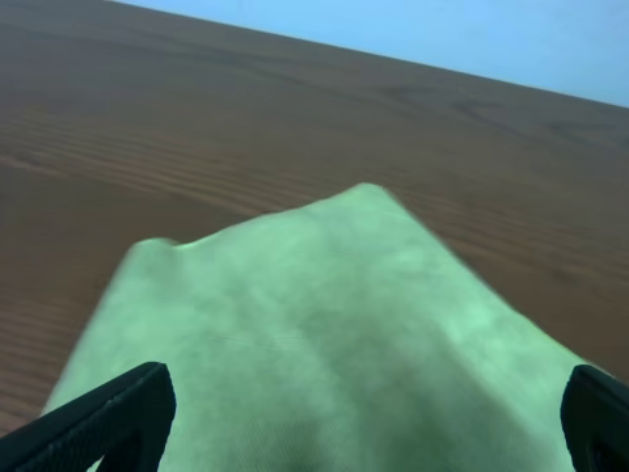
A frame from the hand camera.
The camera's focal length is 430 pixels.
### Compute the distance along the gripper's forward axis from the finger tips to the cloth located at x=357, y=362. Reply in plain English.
Ignoring sideways offset, the cloth located at x=357, y=362 is ahead of the fingertips along the tool axis by 12 cm.

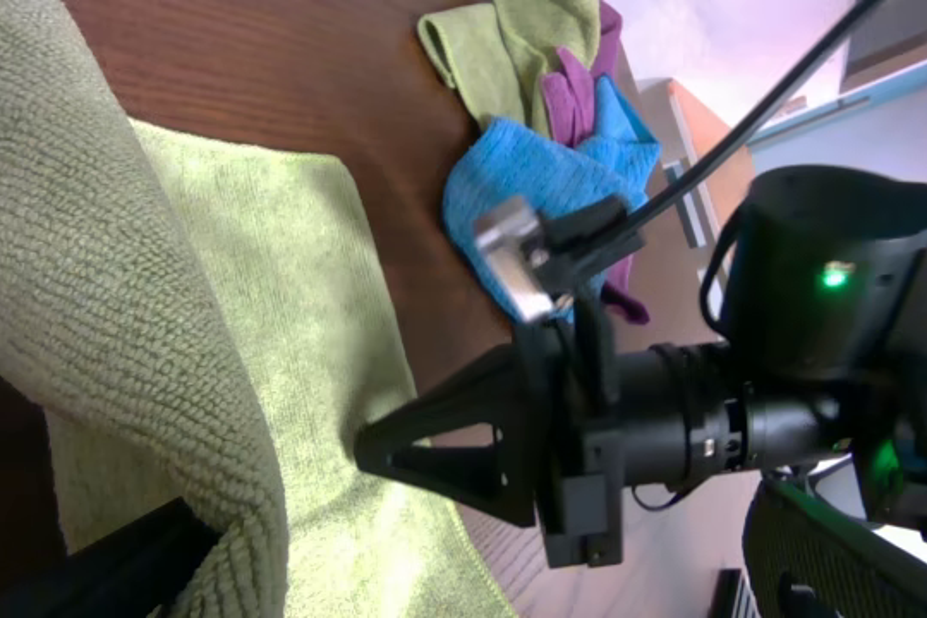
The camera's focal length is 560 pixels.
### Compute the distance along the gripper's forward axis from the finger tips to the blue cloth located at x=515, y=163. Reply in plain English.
Ignoring sideways offset, the blue cloth located at x=515, y=163 is ahead of the fingertips along the tool axis by 35 cm.

